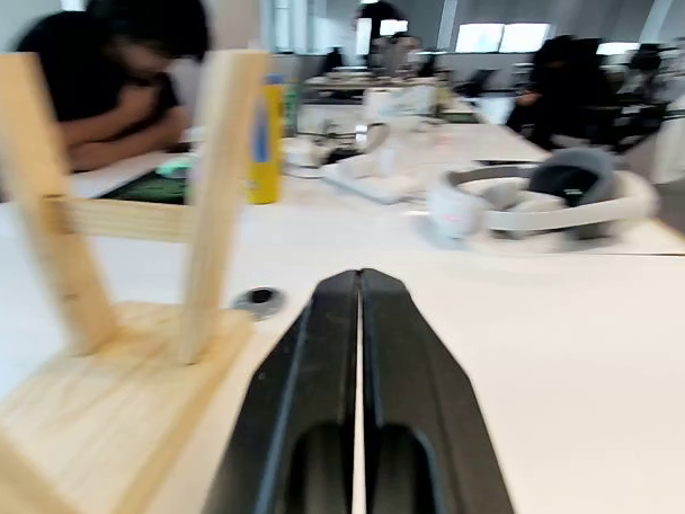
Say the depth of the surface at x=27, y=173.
roughly 20.3 cm
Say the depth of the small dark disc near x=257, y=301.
roughly 37.8 cm
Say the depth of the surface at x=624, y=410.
roughly 24.9 cm
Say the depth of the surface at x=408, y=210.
roughly 61.0 cm
